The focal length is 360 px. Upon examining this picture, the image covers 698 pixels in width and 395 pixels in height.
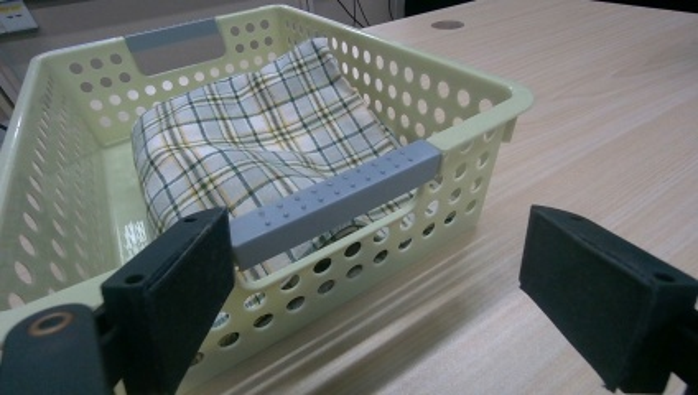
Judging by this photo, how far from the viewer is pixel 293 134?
0.796ft

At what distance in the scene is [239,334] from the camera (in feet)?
0.473

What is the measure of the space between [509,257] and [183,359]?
0.171 meters

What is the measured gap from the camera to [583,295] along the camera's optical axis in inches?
2.95

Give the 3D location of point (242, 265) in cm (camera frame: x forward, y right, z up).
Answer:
(10.5, -3.1, -2.0)

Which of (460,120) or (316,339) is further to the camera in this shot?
(460,120)

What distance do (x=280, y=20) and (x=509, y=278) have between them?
0.310 m

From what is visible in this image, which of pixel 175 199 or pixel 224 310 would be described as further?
pixel 175 199

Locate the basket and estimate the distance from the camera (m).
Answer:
(461,107), 0.191 m

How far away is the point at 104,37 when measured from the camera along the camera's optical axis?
1.326 meters

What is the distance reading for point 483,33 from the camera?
496 mm

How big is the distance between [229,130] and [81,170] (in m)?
0.100

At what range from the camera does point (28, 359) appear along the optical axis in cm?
4.9

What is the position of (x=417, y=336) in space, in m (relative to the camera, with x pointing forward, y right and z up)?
(0.162, 0.031, -0.063)

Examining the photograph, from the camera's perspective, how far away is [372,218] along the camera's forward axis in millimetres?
199

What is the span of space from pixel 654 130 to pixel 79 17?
1.654 meters

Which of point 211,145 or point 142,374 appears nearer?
point 142,374

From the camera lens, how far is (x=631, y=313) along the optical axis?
6.3 cm
